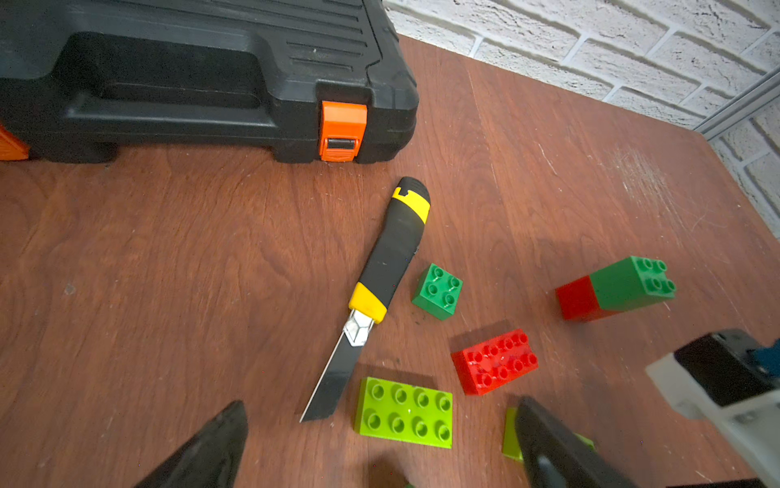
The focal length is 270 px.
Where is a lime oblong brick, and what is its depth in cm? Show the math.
Pixel: (404, 411)
Edge pixels: (357, 405), (452, 419)
Size in pixels = sqrt((452 - 357)^2 + (419 - 405)^2) = 96 px
Physical size: about 6.6 cm
Distance from the camera = focal length * physical size / size in pixels = 270 * 6.6 / 96 = 18.6 cm
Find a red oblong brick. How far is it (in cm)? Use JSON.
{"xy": [495, 362], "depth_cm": 21.6}
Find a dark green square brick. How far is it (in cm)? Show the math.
Pixel: (438, 291)
Edge pixels: (419, 281), (457, 304)
Size in pixels = sqrt((457 - 419)^2 + (304 - 281)^2) = 44 px
Physical size: about 3.5 cm
Distance from the camera = focal length * physical size / size in pixels = 270 * 3.5 / 44 = 21.5 cm
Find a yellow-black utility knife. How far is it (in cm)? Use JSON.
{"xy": [386, 270], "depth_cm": 22.3}
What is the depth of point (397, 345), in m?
0.217
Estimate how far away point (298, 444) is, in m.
0.174
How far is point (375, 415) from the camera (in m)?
0.174
